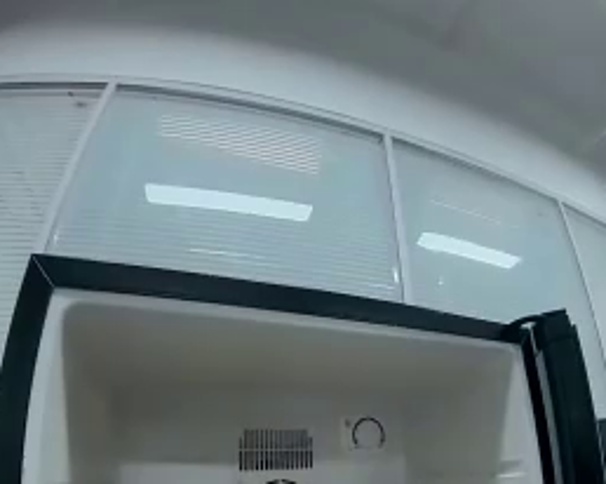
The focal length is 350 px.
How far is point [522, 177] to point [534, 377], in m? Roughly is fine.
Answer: 1.8 m
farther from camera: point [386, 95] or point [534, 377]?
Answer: Point [386, 95]
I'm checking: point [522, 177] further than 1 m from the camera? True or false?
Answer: True
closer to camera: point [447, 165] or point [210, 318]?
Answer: Point [210, 318]
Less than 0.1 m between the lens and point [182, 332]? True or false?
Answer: False
